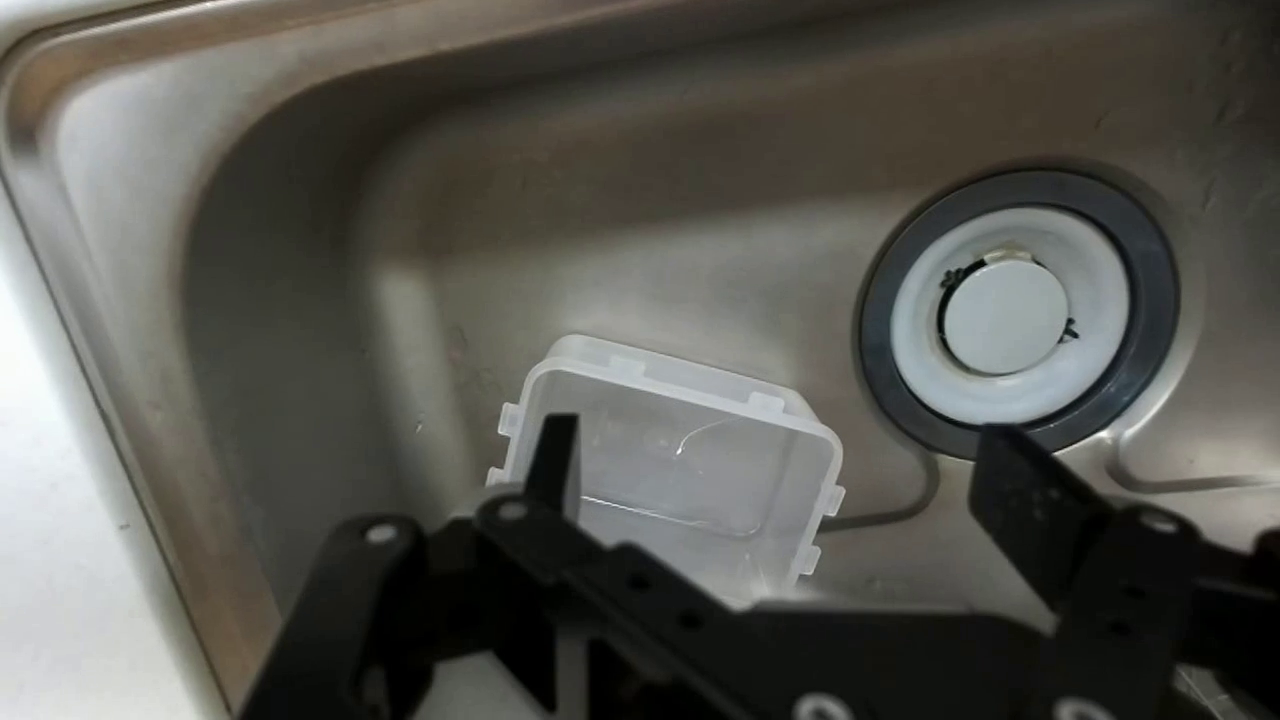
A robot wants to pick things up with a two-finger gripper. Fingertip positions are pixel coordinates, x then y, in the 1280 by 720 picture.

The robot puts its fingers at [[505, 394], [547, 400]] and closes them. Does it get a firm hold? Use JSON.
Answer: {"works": true}

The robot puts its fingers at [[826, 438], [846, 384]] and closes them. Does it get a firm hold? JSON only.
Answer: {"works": false, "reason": "finger_hits_object"}

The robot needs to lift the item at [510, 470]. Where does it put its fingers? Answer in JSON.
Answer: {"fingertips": [[692, 406], [707, 351]]}

